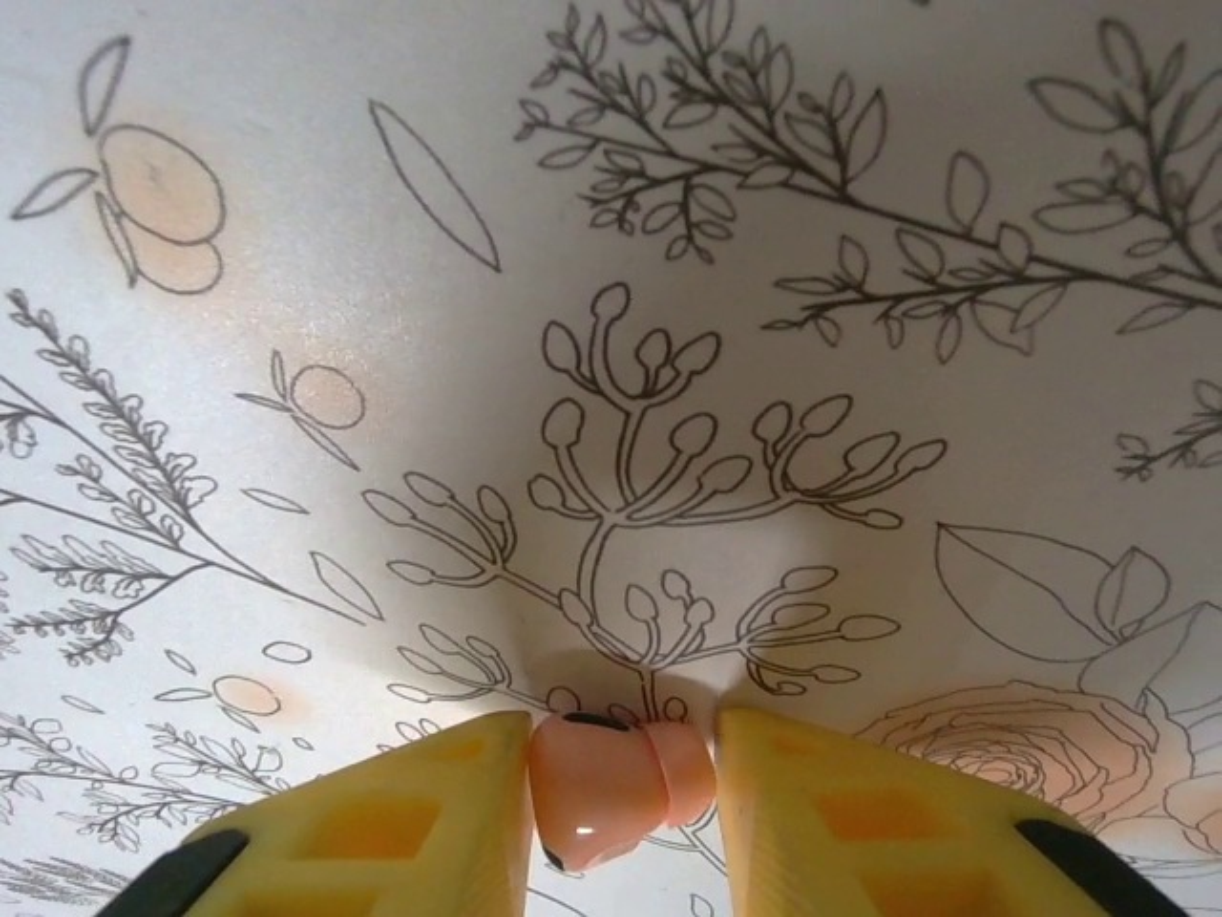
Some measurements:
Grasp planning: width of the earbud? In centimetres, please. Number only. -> 2.2
